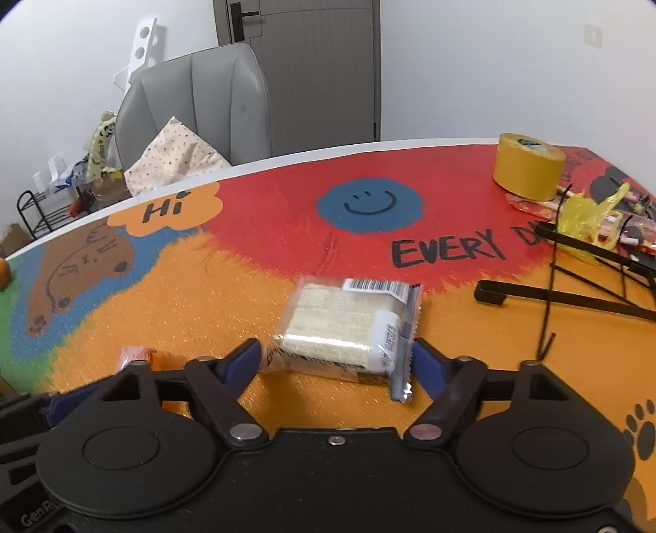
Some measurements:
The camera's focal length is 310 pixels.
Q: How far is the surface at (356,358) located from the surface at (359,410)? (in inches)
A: 1.2
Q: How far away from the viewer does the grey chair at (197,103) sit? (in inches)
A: 28.3
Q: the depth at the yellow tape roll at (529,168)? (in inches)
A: 10.0
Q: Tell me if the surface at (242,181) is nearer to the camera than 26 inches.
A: Yes
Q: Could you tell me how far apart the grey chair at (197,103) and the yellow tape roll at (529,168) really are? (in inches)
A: 33.2
